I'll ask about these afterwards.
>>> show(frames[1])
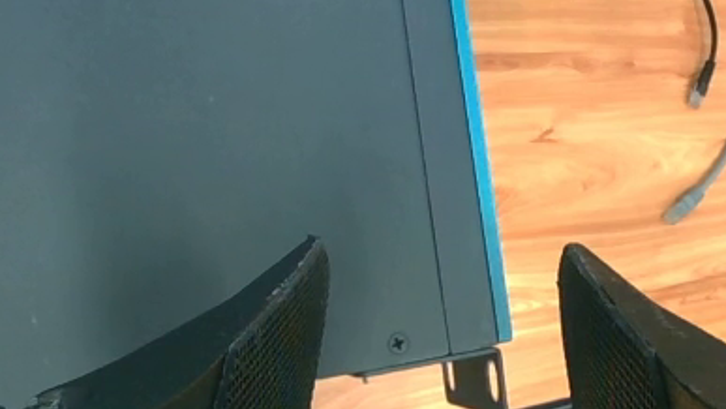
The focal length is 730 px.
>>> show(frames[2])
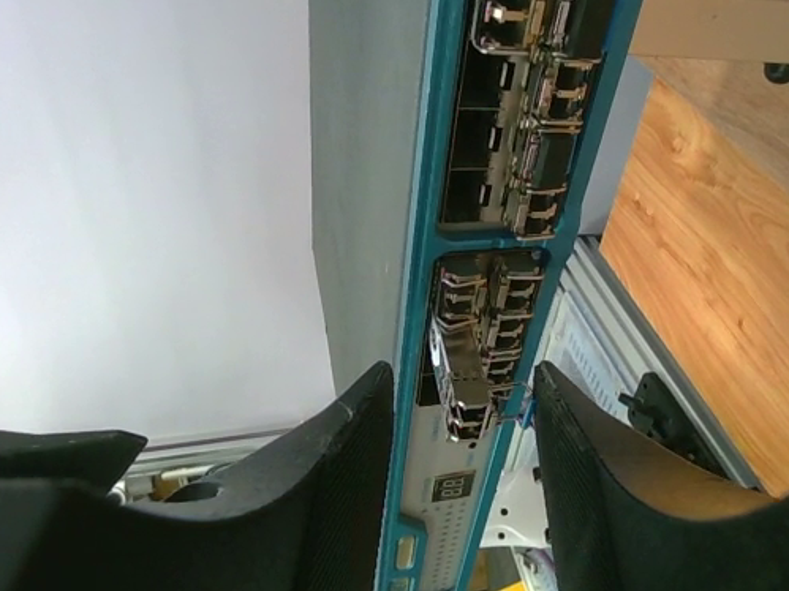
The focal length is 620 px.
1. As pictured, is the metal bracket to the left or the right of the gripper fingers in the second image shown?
Right
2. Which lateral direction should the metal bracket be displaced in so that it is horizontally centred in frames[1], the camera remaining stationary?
Left
